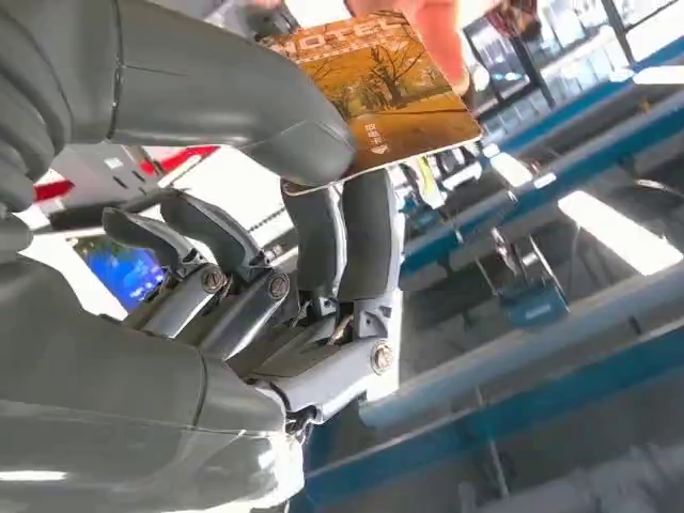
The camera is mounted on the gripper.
<question>Work out how far pixel (90, 162) is from the camera's viewpoint. Report lengths in m.</question>
<answer>1.31 meters, roughly.</answer>
<question>What's the depth to pixel (634, 146) (m)?</question>
<answer>It's about 3.38 meters away.</answer>
<question>what's the real distance pixel (515, 364) to pixel (634, 146)
Report lengths in m.</question>
<answer>I get 2.11 meters.</answer>
<question>How far away does pixel (339, 478) sit from the point where this was shot (m)?</question>
<answer>Approximately 2.59 meters.</answer>
<question>Camera distance of pixel (515, 364) (m)?</question>
<answer>It's about 2.42 meters away.</answer>
<question>Pixel (540, 314) and pixel (639, 350): distance (m)?</question>
<answer>Around 0.45 meters, point to point.</answer>
<question>which one closer to camera, pixel (502, 354) or pixel (639, 350)?</question>
<answer>Should be pixel (639, 350).</answer>
